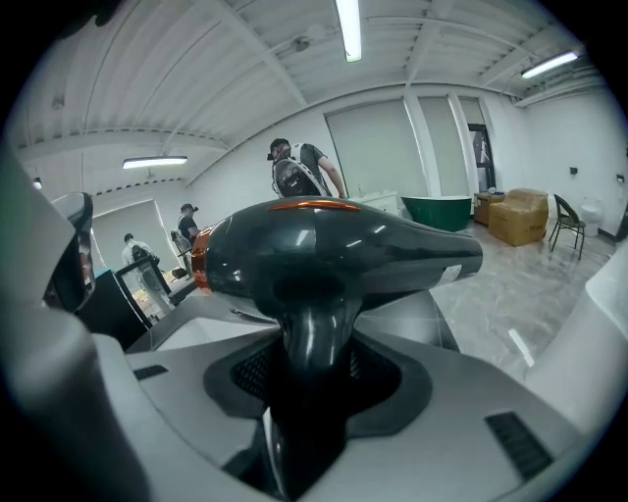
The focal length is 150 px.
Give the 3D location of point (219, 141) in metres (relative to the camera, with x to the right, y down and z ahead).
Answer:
(-2.027, -2.330, 2.329)

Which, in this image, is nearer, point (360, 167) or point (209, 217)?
point (360, 167)

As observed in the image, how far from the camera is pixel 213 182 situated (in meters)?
3.08

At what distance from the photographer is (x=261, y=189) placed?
296.3 centimetres

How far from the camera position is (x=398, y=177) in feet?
8.08

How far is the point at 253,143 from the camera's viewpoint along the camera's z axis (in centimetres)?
256.9

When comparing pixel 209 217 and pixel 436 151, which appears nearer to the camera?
pixel 436 151

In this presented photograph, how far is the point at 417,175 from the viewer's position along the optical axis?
2.35 meters

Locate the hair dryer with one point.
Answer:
[334, 256]

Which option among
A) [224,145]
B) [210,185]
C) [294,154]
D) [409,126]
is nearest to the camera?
[294,154]

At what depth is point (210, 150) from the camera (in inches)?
89.41

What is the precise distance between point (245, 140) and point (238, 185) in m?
1.01

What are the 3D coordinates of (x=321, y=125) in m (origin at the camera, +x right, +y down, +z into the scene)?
(0.085, -2.377, 2.268)

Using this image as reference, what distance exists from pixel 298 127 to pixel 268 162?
35.97 inches

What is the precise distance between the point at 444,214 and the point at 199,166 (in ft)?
17.19

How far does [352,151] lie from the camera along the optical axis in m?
2.45

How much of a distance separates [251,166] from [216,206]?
4.827 feet

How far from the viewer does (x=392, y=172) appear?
2445 millimetres
